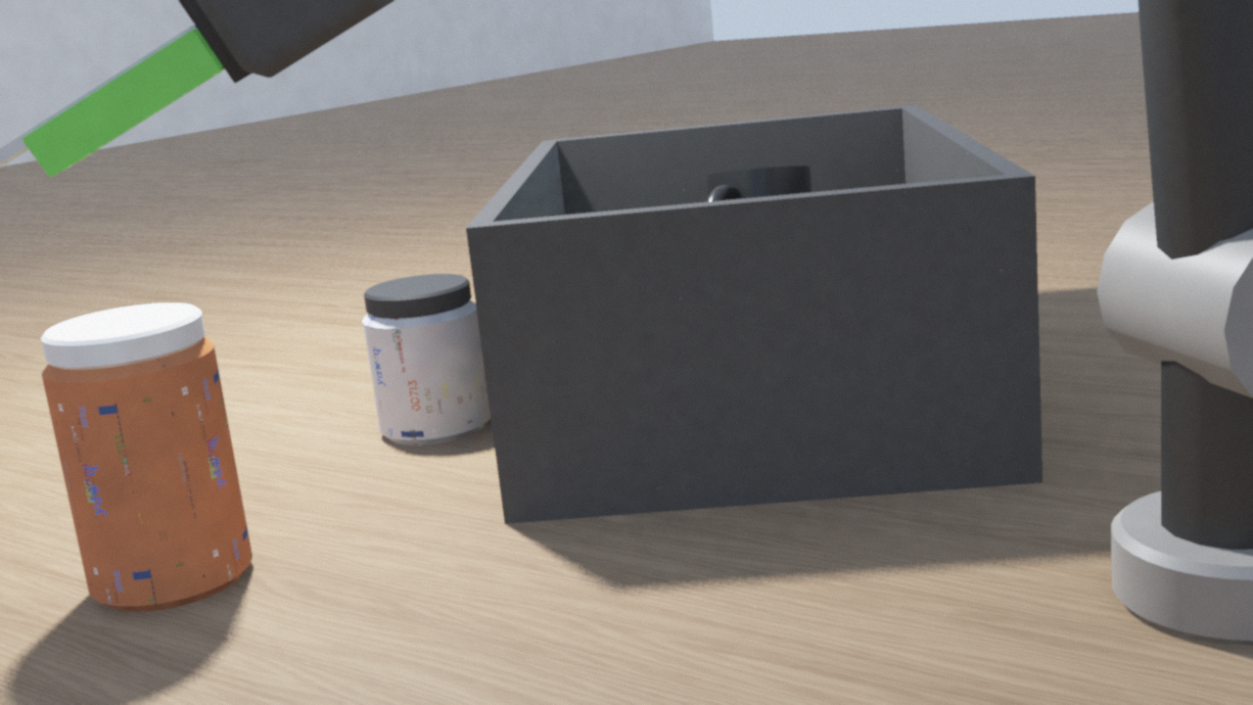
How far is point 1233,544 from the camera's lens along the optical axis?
58.1cm

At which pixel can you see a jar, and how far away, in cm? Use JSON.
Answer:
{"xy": [426, 358], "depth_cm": 91.9}

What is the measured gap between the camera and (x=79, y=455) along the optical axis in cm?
69.5

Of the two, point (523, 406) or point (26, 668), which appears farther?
point (523, 406)

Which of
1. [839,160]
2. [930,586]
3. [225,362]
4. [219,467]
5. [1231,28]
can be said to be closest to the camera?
[1231,28]

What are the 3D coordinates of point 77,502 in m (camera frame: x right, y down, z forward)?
(-0.279, 0.076, 0.708)

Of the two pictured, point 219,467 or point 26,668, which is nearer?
point 26,668

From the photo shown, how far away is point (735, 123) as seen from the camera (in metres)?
1.107

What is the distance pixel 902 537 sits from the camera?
28.13 inches

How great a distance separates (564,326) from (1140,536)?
0.313 m

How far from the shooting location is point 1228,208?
1.783 ft

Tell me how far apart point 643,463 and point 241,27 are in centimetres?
42.8

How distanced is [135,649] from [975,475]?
447 mm

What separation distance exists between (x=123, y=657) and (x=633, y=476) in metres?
0.279

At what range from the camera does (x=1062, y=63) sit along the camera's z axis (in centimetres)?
324.9

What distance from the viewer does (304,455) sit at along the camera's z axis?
3.100ft

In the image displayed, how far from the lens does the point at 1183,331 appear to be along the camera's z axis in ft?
1.835

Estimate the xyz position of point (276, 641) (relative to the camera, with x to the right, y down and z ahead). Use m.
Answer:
(-0.168, 0.139, 0.669)
